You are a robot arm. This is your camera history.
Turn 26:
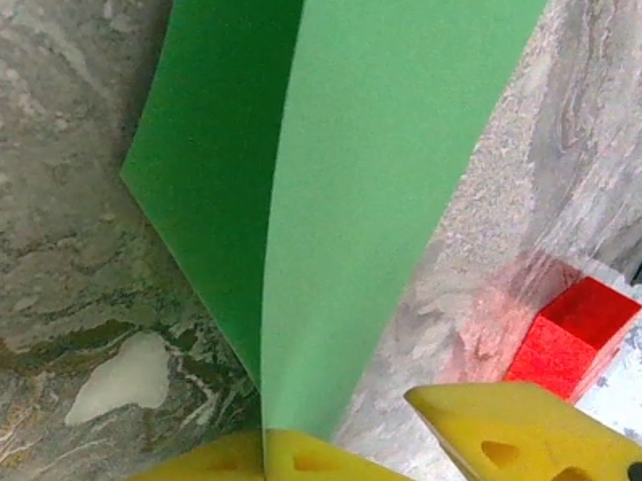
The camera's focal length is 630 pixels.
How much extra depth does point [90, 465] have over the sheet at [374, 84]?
3.5 centimetres
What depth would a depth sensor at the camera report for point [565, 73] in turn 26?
18.3 centimetres
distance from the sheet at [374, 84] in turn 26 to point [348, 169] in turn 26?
1.0 centimetres
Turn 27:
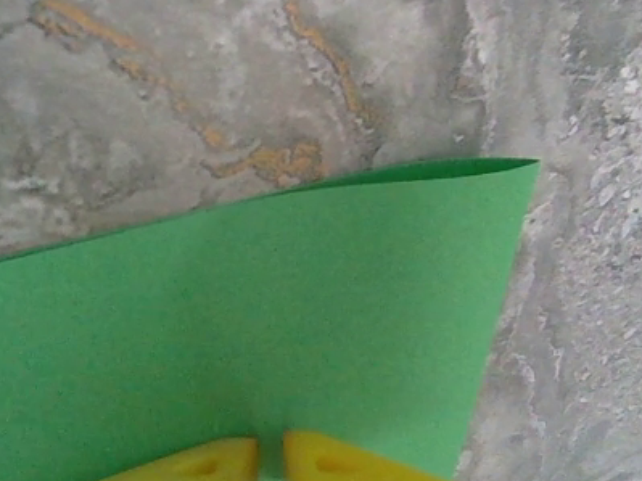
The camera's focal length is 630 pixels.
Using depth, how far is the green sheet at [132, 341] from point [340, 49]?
3.9 centimetres
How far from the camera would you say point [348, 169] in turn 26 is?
7.6 centimetres
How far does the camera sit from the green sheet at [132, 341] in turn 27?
6.9 centimetres
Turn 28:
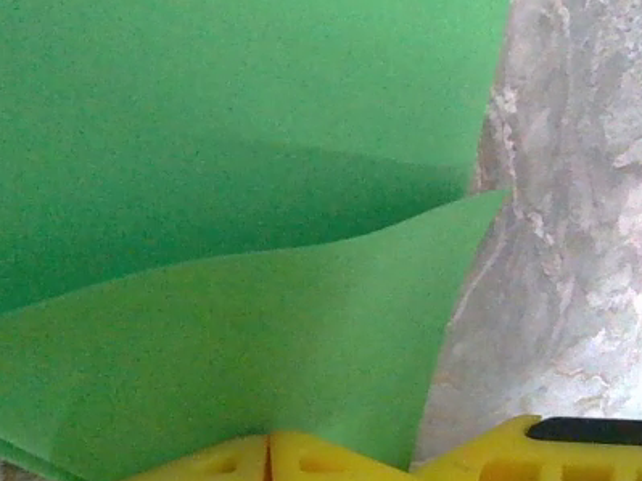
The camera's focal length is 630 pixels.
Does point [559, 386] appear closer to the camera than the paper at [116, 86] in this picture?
No
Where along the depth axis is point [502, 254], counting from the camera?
12.8 centimetres
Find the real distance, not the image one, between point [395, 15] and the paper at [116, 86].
4.2 centimetres
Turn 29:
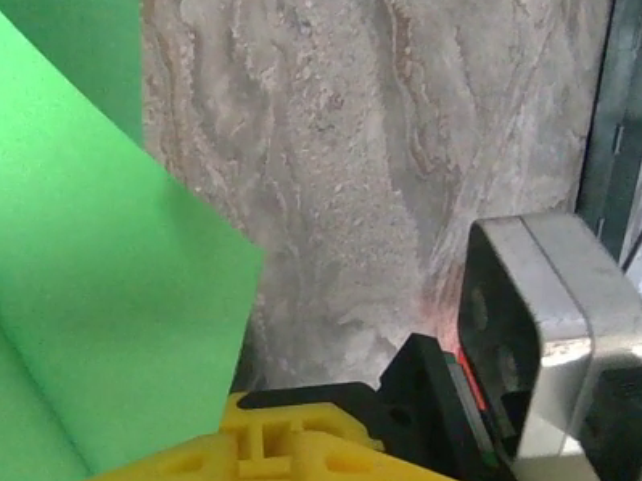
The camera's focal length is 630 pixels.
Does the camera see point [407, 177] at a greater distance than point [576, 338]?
Yes
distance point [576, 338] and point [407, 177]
14.5 centimetres
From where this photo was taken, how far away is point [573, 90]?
44.8 centimetres
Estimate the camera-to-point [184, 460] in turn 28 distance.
7.9 centimetres
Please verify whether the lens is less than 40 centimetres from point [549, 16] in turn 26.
Yes
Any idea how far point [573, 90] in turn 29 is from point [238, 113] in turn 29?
35.2 centimetres
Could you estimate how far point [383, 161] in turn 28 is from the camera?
9.1 centimetres
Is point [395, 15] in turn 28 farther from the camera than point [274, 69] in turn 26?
Yes
